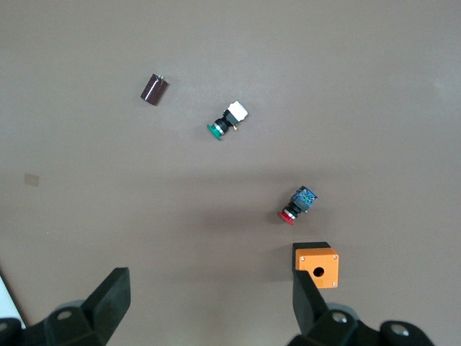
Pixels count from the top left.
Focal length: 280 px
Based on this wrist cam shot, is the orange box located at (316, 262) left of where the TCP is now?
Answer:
no
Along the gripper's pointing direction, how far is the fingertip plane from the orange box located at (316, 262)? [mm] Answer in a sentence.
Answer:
Only counting the approach direction, the orange box located at (316, 262) is forward of the fingertip plane by 361 mm.
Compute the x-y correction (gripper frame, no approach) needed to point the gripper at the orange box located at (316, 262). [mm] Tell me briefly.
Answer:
Shift 179 mm to the right and 156 mm down.
